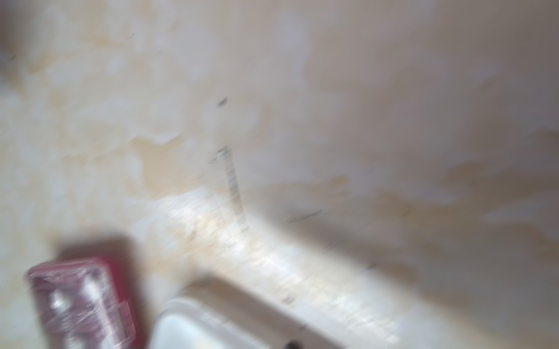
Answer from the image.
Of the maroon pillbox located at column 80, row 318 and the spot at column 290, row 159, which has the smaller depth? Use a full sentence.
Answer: Checking the maroon pillbox located at column 80, row 318 against the spot at column 290, row 159, the one with less depth is the spot at column 290, row 159.
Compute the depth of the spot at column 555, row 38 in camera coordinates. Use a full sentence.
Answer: The camera is separated from the spot at column 555, row 38 by 113 millimetres.
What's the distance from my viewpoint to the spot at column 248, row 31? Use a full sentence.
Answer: The spot at column 248, row 31 appears at a camera distance of 132 millimetres.
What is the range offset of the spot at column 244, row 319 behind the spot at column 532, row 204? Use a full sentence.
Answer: Behind the spot at column 532, row 204, at a greater camera distance, sits the spot at column 244, row 319, by 28 millimetres.
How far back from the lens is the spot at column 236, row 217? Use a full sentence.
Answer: From the lens, the spot at column 236, row 217 is about 145 millimetres away.
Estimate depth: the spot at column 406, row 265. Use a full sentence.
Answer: The scene depth at the spot at column 406, row 265 is 130 millimetres.
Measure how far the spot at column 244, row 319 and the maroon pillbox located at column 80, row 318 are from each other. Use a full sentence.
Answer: The real-world distance between the spot at column 244, row 319 and the maroon pillbox located at column 80, row 318 is approximately 91 millimetres.
